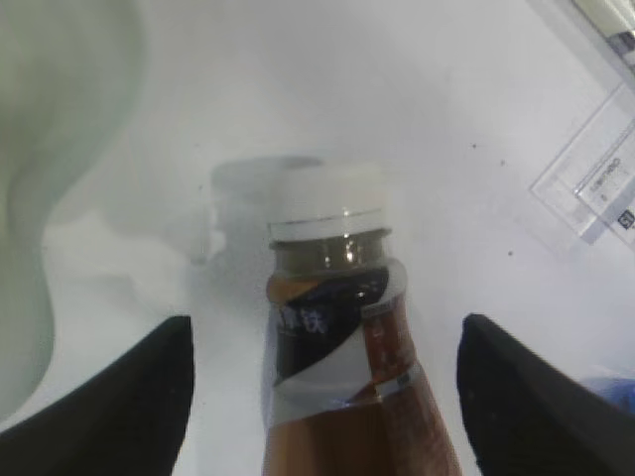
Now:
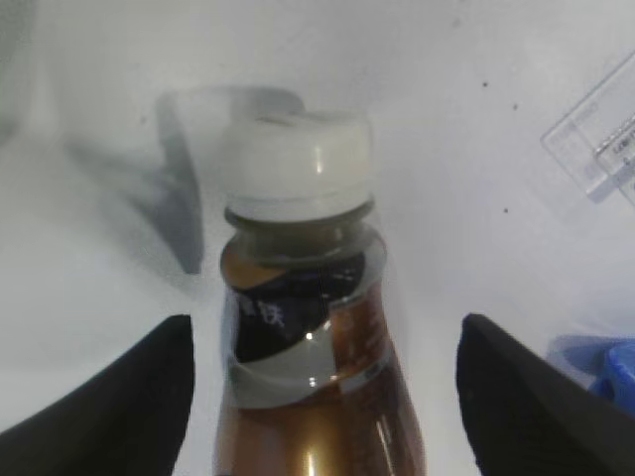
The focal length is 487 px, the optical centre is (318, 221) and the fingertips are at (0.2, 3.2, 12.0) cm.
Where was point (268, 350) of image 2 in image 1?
[311, 359]
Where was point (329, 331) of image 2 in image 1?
[363, 336]
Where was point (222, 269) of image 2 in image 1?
[268, 293]
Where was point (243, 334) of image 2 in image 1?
[289, 348]
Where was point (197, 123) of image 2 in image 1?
[245, 189]
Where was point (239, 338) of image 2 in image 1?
[284, 356]
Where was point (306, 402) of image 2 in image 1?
[347, 405]
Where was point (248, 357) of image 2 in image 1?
[294, 369]
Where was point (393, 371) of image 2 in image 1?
[423, 387]
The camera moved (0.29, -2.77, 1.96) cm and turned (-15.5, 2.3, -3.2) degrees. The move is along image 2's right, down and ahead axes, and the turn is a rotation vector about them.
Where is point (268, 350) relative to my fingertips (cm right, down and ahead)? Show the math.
In image 1: (311, 359)
Lens distortion: small
With the camera's turn undone = (311, 359) rotated by (15.5, -2.3, 3.2) degrees = (288, 223)
Disparity in y = 223 − 350 = -127 px
Pixels from centre = 223 − 221 = 2 px
Depth = (focal length × move down − pixels from centre × move ahead) ÷ disparity = (487 × (-2.77) − 2 × 1.96) ÷ (-127) = (-1348.99 − 3.92) ÷ (-127) = -1352.91 ÷ (-127) = 10.7 cm
Right of the camera = (x − centre x) × depth ÷ focal length = (268 − 318) × 10.7 ÷ 487 = -1.1 cm
Down from the camera = (y − centre y) × depth ÷ focal length = (350 − 221) × 10.7 ÷ 487 = 2.8 cm
Offset = (right, down, depth) − fingertips = (-1.1, 2.8, 10.7) − (0.2, 3.2, 12.0) = (-1.3, -0.4, -1.3) cm
Between the fingers? yes
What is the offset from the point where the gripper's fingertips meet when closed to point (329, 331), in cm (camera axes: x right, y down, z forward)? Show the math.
In image 1: (363, 336)
Lens distortion: small
With the camera's turn undone = (363, 336) rotated by (15.5, -2.3, 3.2) degrees = (340, 204)
Disparity in y = 204 − 331 = -127 px
Pixels from centre = 204 − 221 = -17 px
Depth = (focal length × move down − pixels from centre × move ahead) ÷ disparity = (487 × (-2.77) − (-17) × 1.96) ÷ (-127) = (-1348.99 − (-33.32)) ÷ (-127) = -1315.67 ÷ (-127) = 10.4 cm
Right of the camera = (x − centre x) × depth ÷ focal length = (329 − 318) × 10.4 ÷ 487 = 0.2 cm
Down from the camera = (y − centre y) × depth ÷ focal length = (331 − 221) × 10.4 ÷ 487 = 2.3 cm
Offset = (right, down, depth) − fingertips = (0.2, 2.3, 10.4) − (0.2, 3.2, 12.0) = (0.0, -0.9, -1.6) cm
Between the fingers? maybe
